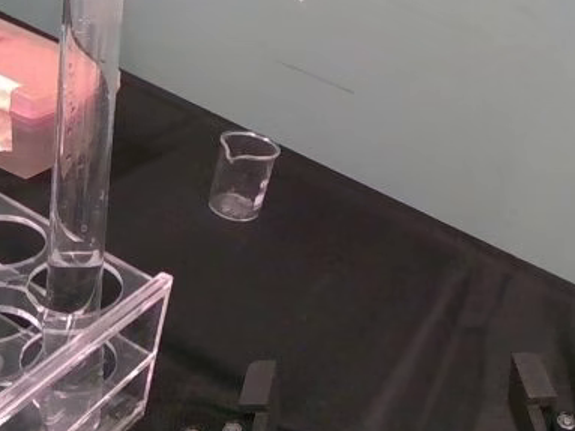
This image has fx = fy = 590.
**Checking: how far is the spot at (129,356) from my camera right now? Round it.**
~24 cm

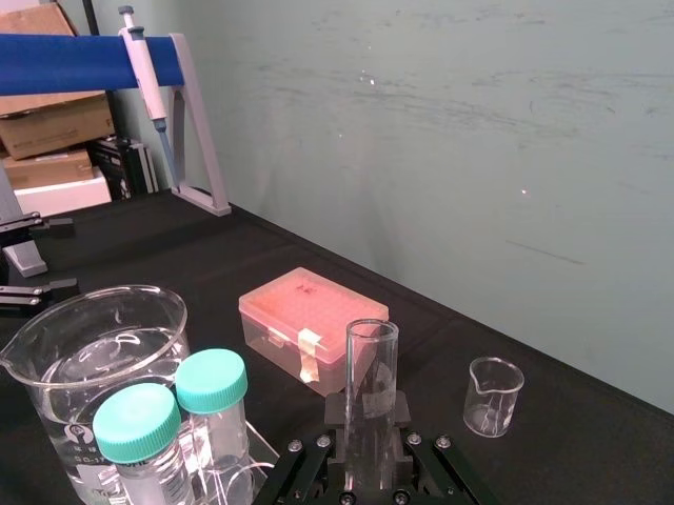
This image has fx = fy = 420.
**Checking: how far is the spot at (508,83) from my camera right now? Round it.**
~61 cm

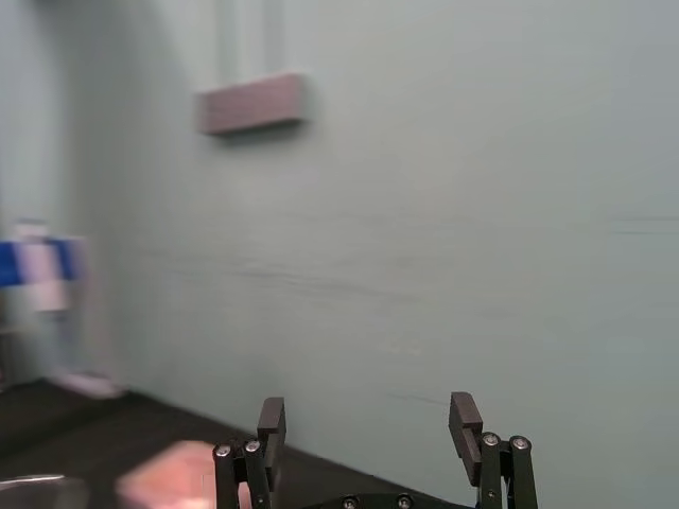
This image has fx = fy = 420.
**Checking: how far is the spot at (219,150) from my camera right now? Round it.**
~94 cm

